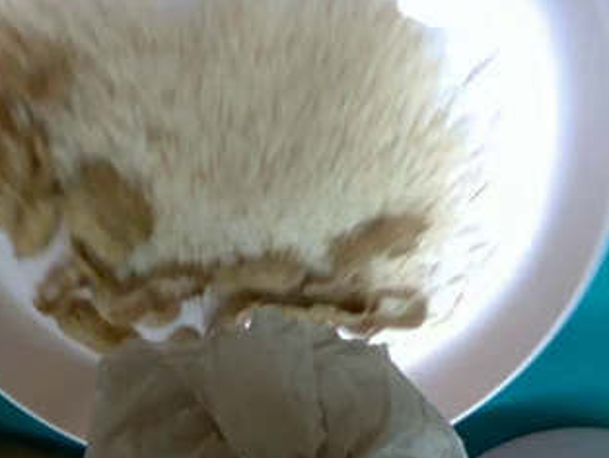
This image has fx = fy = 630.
Does the camera see pixel 236,445 from a shorter distance than pixel 483,102? Answer yes or no. Yes.
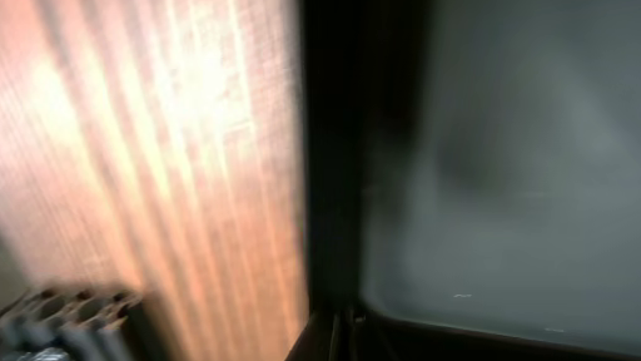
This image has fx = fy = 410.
Does the camera see pixel 314,21 from a shorter distance than pixel 84,337? Answer yes or no. Yes.
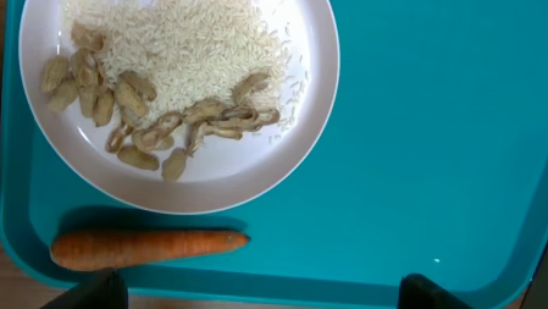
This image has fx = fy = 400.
Does the camera see pixel 178,94 from a shorter distance than pixel 491,280? Answer yes or no. Yes.
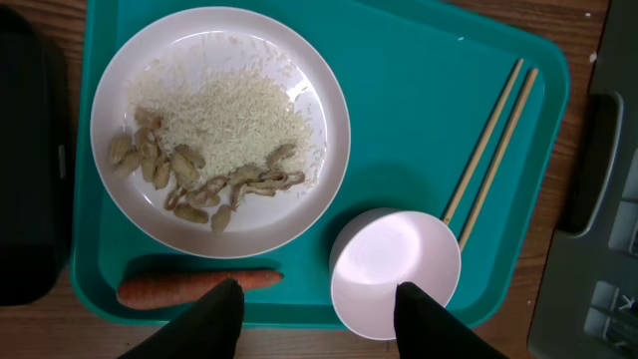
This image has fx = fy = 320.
Does the camera see pixel 65,91 from a shorter distance than pixel 282,334? Answer yes or no. Yes.
